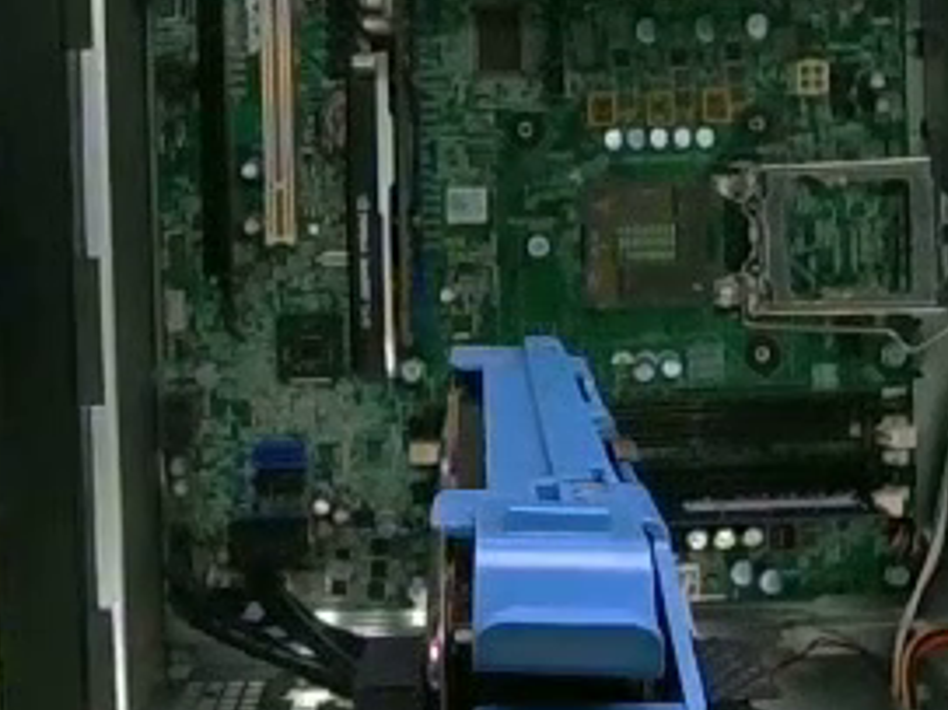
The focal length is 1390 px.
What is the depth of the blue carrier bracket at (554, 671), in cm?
13.5
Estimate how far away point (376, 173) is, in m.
0.378
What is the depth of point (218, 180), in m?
0.444
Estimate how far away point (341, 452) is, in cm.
44.9
